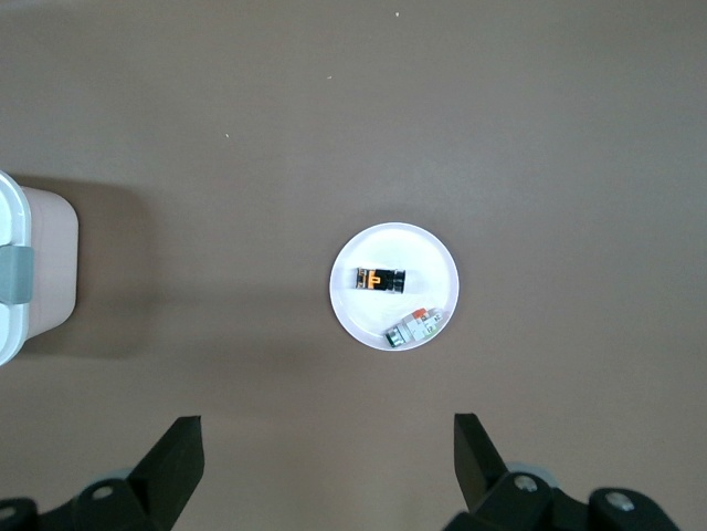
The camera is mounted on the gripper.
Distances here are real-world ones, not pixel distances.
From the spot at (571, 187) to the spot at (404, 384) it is 14.9 inches.
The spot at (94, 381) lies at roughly 25.2 inches from the camera.
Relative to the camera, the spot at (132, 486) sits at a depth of 4.4 inches.
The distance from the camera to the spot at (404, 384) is 25.2 inches.
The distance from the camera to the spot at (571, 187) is 24.2 inches.
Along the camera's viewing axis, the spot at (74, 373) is 25.2 inches out.
